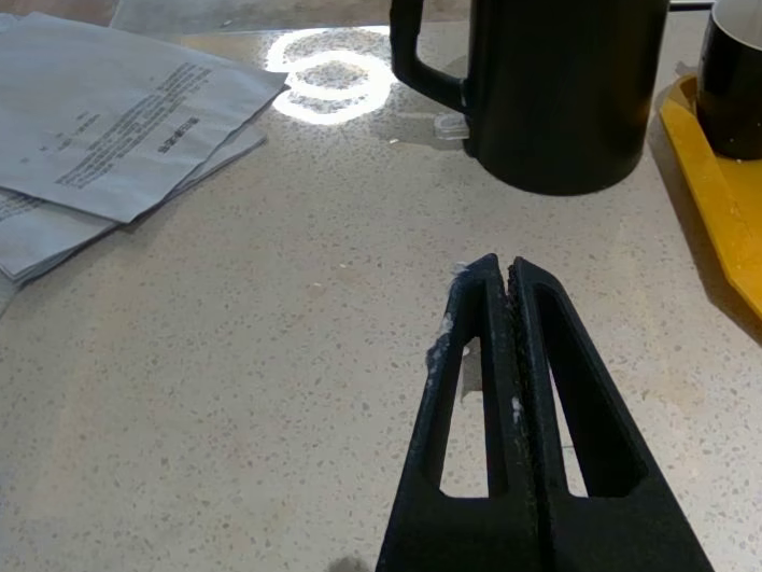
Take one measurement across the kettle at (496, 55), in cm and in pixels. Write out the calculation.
Actual span ≈ 17.6 cm
Endpoints: (392, 55), (658, 55)
Apparent span = 658 - 392 = 266 px
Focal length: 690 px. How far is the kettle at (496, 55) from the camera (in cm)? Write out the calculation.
Depth = focal length × actual span / apparent span = 690 × 17.6 / 266 = 45.7 cm
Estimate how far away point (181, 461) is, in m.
0.381
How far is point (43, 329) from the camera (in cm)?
44.0
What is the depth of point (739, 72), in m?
0.464
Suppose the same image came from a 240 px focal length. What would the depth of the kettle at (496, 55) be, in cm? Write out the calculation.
Depth = focal length × actual span / apparent span = 240 × 17.6 / 266 = 15.9 cm
